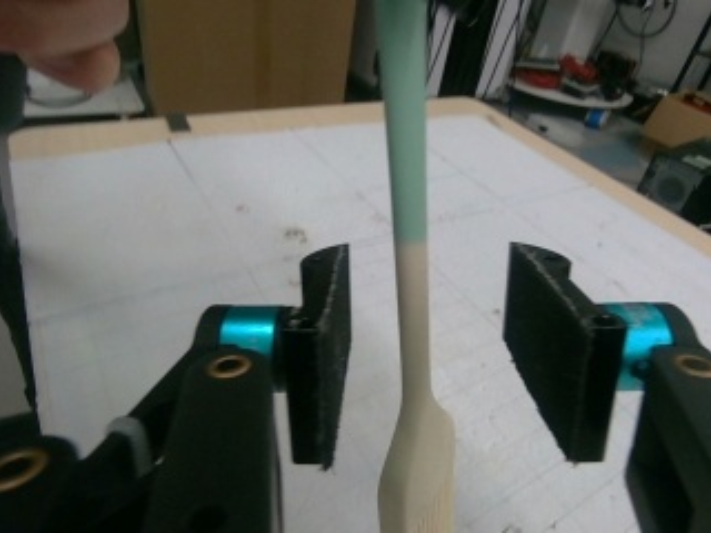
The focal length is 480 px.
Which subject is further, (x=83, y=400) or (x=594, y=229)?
(x=594, y=229)

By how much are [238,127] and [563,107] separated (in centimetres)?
269.5

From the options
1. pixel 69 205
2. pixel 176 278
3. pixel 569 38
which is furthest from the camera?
pixel 569 38

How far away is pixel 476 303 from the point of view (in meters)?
0.330

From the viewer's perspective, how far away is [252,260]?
1.101 ft

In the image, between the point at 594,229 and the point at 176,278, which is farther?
the point at 594,229

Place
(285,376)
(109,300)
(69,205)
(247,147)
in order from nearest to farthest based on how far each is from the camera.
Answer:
1. (285,376)
2. (109,300)
3. (69,205)
4. (247,147)

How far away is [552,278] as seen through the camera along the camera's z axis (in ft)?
0.284

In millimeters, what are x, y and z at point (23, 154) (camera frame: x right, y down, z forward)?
(-273, -93, 409)

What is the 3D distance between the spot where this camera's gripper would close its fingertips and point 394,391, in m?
0.164

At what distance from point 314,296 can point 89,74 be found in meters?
0.102

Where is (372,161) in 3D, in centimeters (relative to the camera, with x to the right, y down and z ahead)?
(1.7, -10.5, 48.1)

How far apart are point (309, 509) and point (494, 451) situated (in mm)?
96

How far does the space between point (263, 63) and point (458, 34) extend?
753mm

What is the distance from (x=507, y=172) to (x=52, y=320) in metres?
0.423

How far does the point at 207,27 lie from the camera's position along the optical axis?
1.620 metres

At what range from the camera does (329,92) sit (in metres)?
1.983

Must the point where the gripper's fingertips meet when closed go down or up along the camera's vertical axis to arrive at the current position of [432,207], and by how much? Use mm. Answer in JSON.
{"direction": "up", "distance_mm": 59}

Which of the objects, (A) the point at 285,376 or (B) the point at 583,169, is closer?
(A) the point at 285,376

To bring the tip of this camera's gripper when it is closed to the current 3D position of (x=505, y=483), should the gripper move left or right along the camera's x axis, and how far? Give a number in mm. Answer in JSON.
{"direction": "right", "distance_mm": 57}

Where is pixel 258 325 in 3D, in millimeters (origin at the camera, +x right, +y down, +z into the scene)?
(-16, 10, 80)

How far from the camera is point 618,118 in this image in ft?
9.306

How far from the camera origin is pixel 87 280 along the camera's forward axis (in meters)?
0.301

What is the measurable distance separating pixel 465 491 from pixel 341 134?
0.395 meters

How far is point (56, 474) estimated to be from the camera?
5.3cm

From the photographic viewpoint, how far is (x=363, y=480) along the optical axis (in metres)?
0.221

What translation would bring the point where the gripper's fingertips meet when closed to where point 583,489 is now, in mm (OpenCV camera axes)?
(97, 103, 118)
